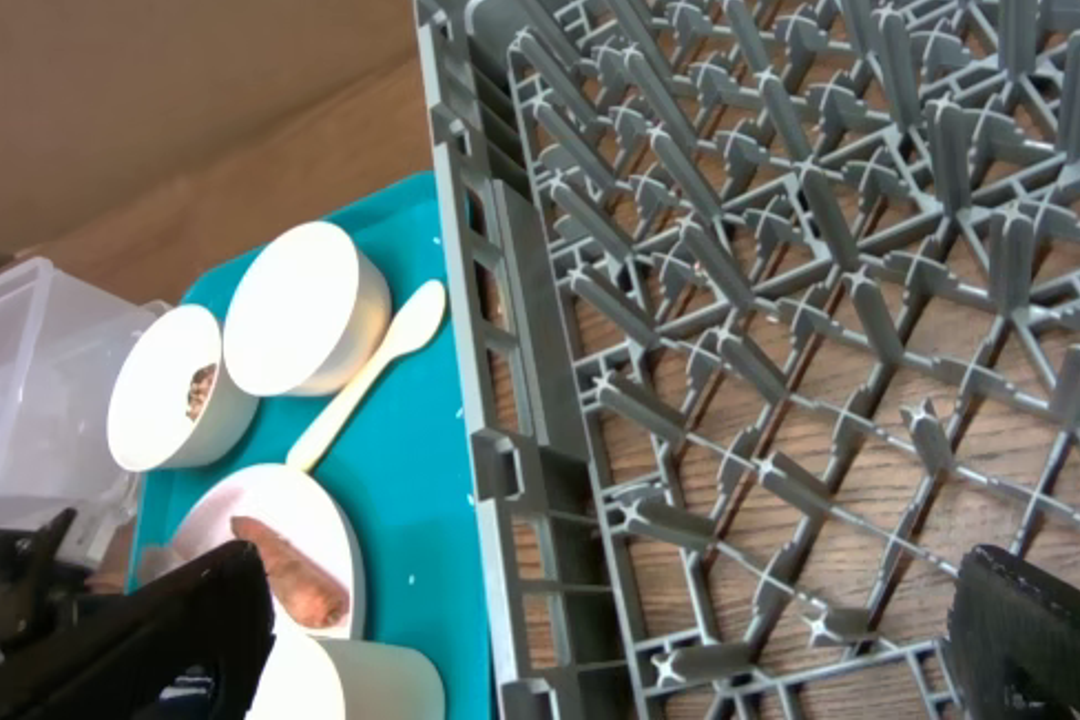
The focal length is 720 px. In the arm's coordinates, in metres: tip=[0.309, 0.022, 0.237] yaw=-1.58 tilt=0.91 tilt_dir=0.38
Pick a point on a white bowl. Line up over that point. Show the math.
White bowl: pixel (308, 313)
Spot straight below the gripper: (835, 602)
Gap right in the image ≈ -0.317 m
Gap up in the image ≈ 0.173 m
Image right, in the arm's axes = (cos(yaw), sin(yaw)) = (cos(-1.58), sin(-1.58)) = (-0.009, -1.000)
Image up, in the arm's axes = (-sin(yaw), cos(yaw)) = (1.000, -0.009)
Move = gap right × image right + gap up × image up = -0.317 × (-0.009, -1.000) + 0.173 × (1.000, -0.009) = (0.176, 0.315) m
New position = tip + move = (0.309, 0.022) + (0.176, 0.315) = (0.485, 0.337) m
Length of the move = √(0.176² + 0.315²) = 0.361 m
Already lined up (within 0.02 m)? 0.361 ≥ 0.02, so no
